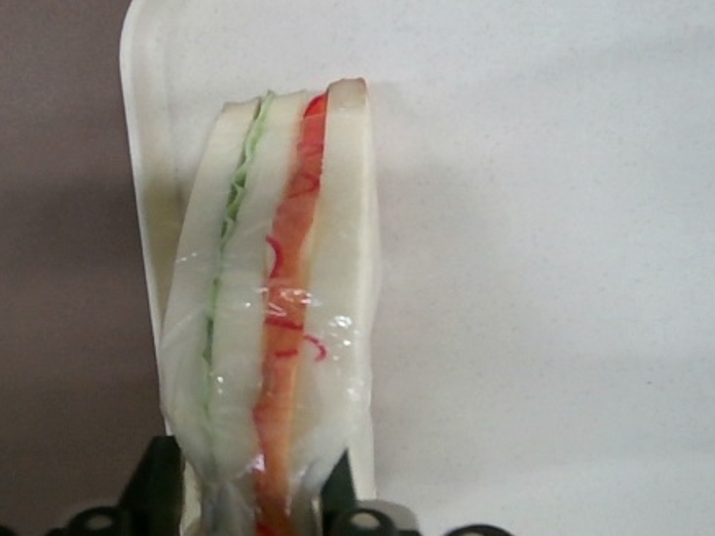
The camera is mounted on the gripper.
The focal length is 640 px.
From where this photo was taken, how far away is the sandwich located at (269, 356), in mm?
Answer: 135 millimeters
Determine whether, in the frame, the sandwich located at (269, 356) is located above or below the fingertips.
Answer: Above
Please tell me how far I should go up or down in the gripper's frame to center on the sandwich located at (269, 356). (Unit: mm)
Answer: Up: 38 millimeters
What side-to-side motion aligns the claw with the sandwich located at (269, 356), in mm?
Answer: Right: 6 millimeters
